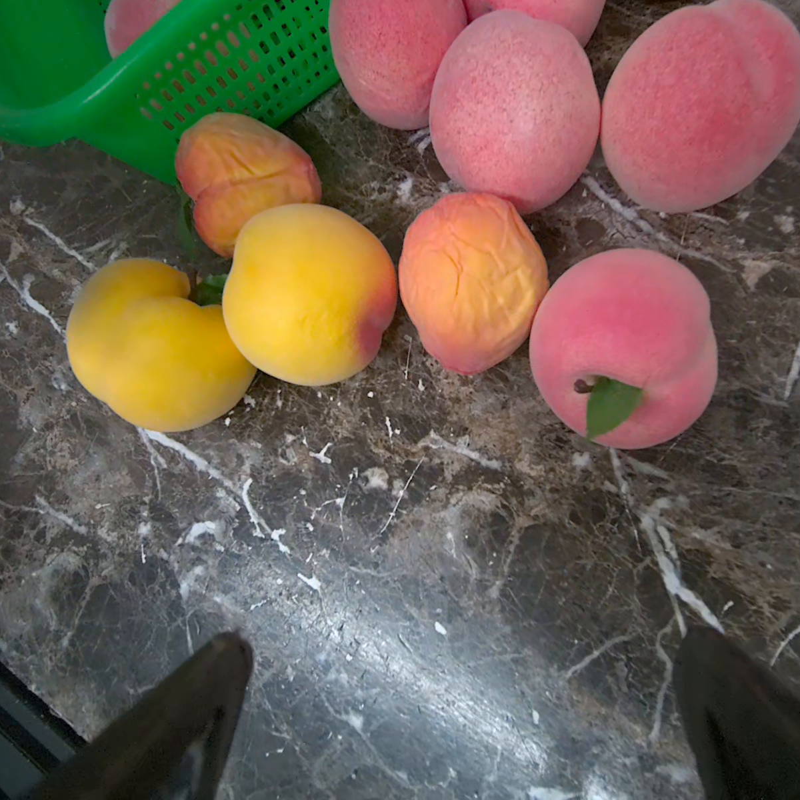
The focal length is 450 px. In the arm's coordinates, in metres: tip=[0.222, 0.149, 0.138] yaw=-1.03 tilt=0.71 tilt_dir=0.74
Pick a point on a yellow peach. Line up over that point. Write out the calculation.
Yellow peach: pixel (471, 265)
Where the gripper would land: (514, 572)
Offset right in the image ~ -0.010 m
Offset up in the image ~ 0.118 m
Image right, in the arm's axes = (cos(yaw), sin(yaw)) = (cos(-1.03), sin(-1.03)) = (0.515, -0.857)
Image up, in the arm's axes = (-sin(yaw), cos(yaw)) = (0.857, 0.515)
Move = offset right * image right + offset up * image up = -0.010 * (0.515, -0.857) + 0.118 * (0.857, 0.515) = (0.096, 0.069) m
New position = tip + move = (0.222, 0.149) + (0.096, 0.069) = (0.318, 0.218) m
Distance to move = sqrt(0.096**2 + 0.069**2) = 0.118 m
Lined up already (within 0.02 m)? 0.118 >= 0.02, so no
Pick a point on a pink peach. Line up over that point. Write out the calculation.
Pink peach: pixel (622, 318)
Where the gripper would land: (514, 572)
Offset right in the image ~ 0.047 m
Offset up in the image ~ 0.091 m
Image right, in the arm's axes = (cos(yaw), sin(yaw)) = (cos(-1.03), sin(-1.03)) = (0.515, -0.857)
Image up, in the arm's axes = (-sin(yaw), cos(yaw)) = (0.857, 0.515)
Move = offset right * image right + offset up * image up = 0.047 * (0.515, -0.857) + 0.091 * (0.857, 0.515) = (0.102, 0.007) m
New position = tip + move = (0.222, 0.149) + (0.102, 0.007) = (0.324, 0.156) m
Distance to move = sqrt(0.102**2 + 0.007**2) = 0.102 m
Lined up already (within 0.02 m)? 0.102 >= 0.02, so no
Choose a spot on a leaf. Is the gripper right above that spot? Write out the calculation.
Leaf: pixel (613, 398)
Where the gripper would land: (514, 572)
Offset right in the image ~ 0.043 m
Offset up in the image ~ 0.065 m
Image right, in the arm's axes = (cos(yaw), sin(yaw)) = (cos(-1.03), sin(-1.03)) = (0.515, -0.857)
Image up, in the arm's axes = (-sin(yaw), cos(yaw)) = (0.857, 0.515)
Move = offset right * image right + offset up * image up = 0.043 * (0.515, -0.857) + 0.065 * (0.857, 0.515) = (0.078, -0.003) m
New position = tip + move = (0.222, 0.149) + (0.078, -0.003) = (0.300, 0.146) m
Distance to move = sqrt(0.078**2 + (-0.003)**2) = 0.078 m
Lined up (within 0.02 m)? 0.078 >= 0.02, so no
